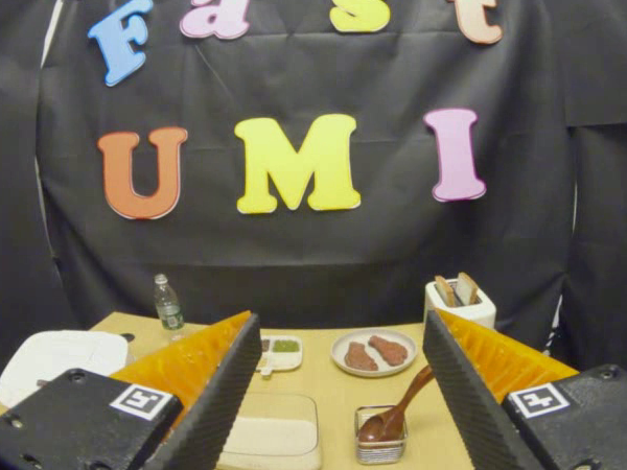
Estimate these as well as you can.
[request] What distance separates point (528, 319) from the camera in cm?
[reply] 98.9
[request] I want to know how far point (149, 62) is from point (255, 294). Measure in cm.
[reply] 90.7
[request] Say the depth of point (149, 62). Measure in cm.
[reply] 85.0
[request] From this vantage point, how far off is point (430, 116) in cm?
[reply] 90.1
[request] If I'm looking through this camera, how far away is point (255, 294) in cm?
[reply] 101.4
[request] i need the depth for point (252, 112)
Measure in cm.
[reply] 92.5
